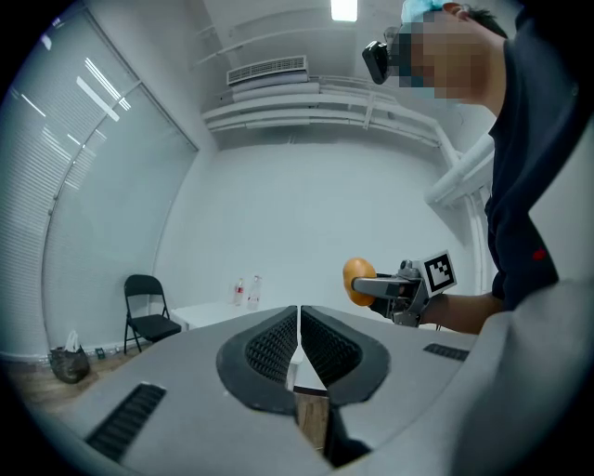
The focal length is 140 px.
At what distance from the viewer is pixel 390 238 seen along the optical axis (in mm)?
1189

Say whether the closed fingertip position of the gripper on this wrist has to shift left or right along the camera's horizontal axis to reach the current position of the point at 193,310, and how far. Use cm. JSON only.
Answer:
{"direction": "left", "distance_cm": 71.7}

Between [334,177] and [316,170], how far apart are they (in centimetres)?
21.8

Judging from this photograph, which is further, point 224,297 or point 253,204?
point 253,204

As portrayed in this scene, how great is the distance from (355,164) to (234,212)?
1505 mm

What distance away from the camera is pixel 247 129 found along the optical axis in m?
1.97

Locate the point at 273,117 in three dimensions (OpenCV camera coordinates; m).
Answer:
(-0.312, -1.501, 1.423)

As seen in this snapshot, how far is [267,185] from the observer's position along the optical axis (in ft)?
5.01

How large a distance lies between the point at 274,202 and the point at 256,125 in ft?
3.95

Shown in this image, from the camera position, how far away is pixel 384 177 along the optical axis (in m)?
1.38

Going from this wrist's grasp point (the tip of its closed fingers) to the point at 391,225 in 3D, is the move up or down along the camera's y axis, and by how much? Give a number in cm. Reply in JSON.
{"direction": "up", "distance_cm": 17.1}

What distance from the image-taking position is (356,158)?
1498 mm

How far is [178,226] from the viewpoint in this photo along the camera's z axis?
1.43 m

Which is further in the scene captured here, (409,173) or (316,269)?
(409,173)

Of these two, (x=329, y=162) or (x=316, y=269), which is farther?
(x=329, y=162)

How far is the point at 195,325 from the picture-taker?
0.59m

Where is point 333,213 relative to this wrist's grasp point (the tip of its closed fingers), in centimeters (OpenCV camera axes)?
(33.6, -28.9, 121.8)

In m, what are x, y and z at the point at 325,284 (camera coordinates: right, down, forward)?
(0.231, 0.398, 1.152)

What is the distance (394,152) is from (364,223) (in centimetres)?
122.0

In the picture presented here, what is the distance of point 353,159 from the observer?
59.01 inches

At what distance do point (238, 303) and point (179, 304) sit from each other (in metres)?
0.85

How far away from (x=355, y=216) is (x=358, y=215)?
31 millimetres

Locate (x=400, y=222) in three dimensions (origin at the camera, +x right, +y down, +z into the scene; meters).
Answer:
(1.022, -0.148, 1.217)

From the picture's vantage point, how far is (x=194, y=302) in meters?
1.24

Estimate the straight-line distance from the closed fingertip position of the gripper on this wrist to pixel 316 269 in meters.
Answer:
1.12
